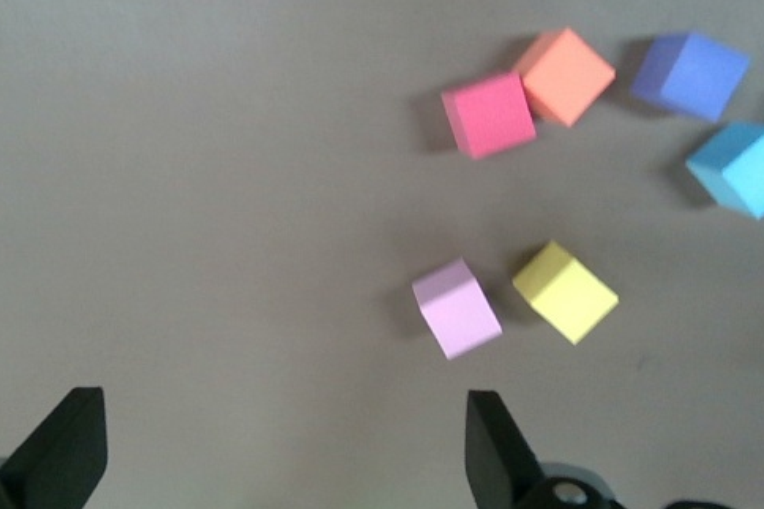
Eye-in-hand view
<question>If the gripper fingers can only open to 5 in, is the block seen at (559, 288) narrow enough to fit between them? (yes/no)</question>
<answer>Yes</answer>
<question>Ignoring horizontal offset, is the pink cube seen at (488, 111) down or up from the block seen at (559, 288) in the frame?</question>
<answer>Up</answer>
